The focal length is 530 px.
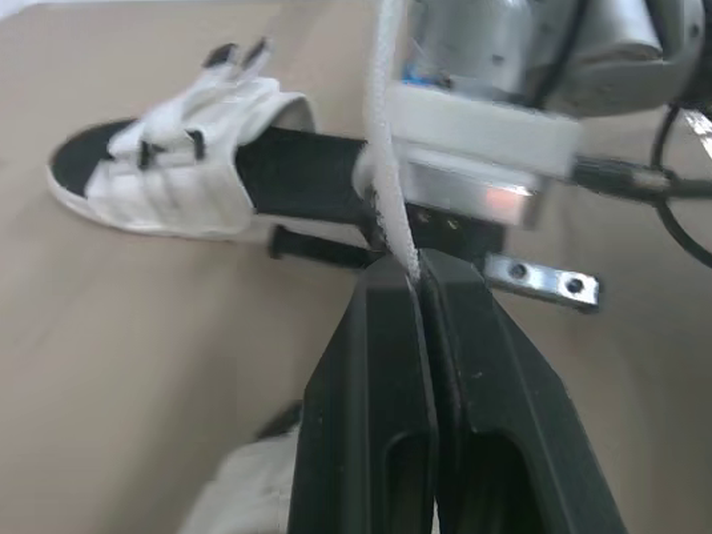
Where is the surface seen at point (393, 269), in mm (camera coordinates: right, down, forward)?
(6, 0, 84)

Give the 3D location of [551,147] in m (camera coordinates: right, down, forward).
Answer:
(0.048, -0.029, 0.127)

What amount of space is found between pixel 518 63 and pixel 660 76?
71 mm

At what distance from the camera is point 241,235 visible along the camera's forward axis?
28.8 cm

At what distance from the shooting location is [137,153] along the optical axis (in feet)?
0.906

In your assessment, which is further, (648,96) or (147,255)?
(147,255)

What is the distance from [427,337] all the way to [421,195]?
0.227ft

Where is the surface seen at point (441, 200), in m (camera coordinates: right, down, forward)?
(0.022, -0.017, 0.135)

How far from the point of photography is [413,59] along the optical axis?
208mm

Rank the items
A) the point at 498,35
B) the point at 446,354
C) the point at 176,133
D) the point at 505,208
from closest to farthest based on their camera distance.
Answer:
1. the point at 446,354
2. the point at 505,208
3. the point at 498,35
4. the point at 176,133

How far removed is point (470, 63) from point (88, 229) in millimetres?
262

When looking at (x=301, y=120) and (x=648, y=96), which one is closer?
(x=648, y=96)

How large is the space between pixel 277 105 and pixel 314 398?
10.32 inches

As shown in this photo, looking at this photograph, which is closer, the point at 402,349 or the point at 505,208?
the point at 402,349

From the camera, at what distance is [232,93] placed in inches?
11.96

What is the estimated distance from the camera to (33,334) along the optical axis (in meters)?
0.271

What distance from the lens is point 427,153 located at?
13.0cm

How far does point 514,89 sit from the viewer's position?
197 millimetres

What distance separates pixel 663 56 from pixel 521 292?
127 millimetres

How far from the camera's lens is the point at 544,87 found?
0.711 ft

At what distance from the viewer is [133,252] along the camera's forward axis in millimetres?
316

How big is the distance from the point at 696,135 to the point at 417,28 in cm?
25.2

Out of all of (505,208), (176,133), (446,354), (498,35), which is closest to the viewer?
(446,354)
